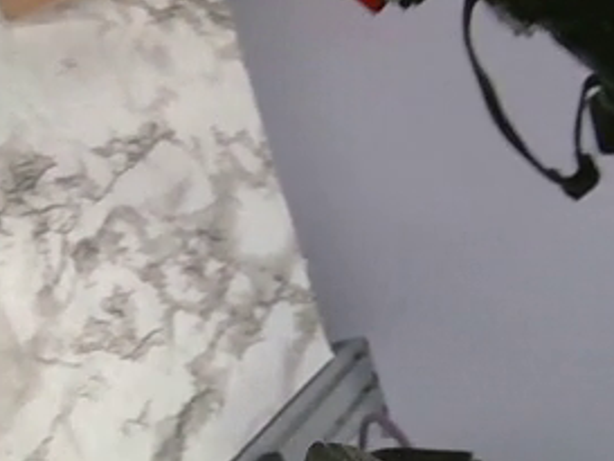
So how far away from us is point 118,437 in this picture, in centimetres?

Around 50.0 cm.

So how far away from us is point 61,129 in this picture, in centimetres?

Around 51.8 cm.

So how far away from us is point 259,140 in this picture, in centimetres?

Around 76.6 cm.

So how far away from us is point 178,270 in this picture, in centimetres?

Around 60.2 cm.

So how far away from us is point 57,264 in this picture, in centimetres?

Around 48.5 cm.

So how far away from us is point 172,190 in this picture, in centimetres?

Around 61.9 cm.

